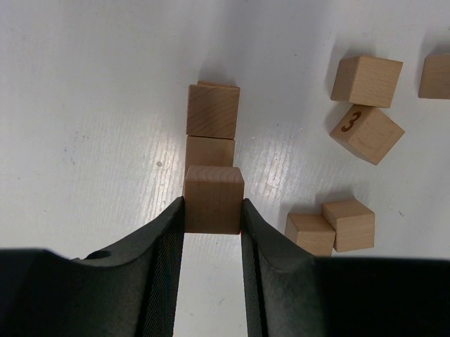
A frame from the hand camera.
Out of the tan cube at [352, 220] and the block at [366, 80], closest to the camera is the block.
